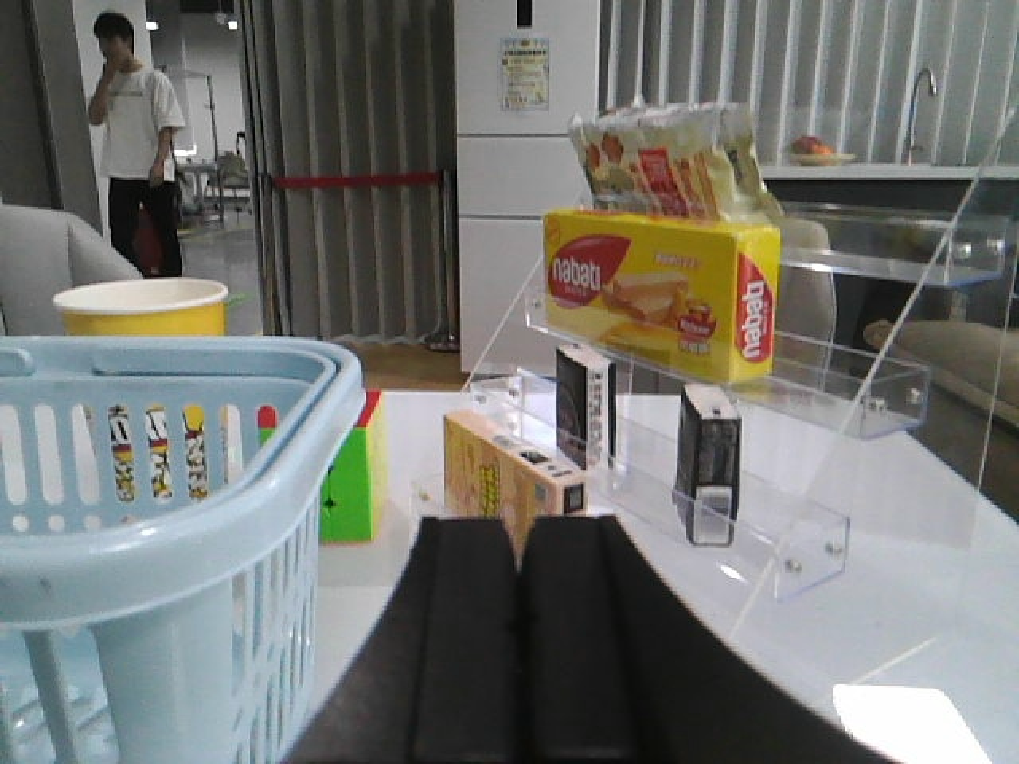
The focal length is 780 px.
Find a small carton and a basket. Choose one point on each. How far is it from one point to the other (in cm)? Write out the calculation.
Small carton: pixel (674, 293), depth ≈ 49.4 cm
Basket: pixel (156, 605), depth ≈ 21.1 cm
Difference in the image plane ≈ 22.7 cm
Depth difference = 49.4 - 21.1 = 28.3 cm
Distance = √(difference in the image plane² + depth difference²) = √(22.7² + 28.3²) = 36.3 cm
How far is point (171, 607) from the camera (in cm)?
22.2
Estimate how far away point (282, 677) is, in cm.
34.1
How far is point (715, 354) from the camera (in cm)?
47.6
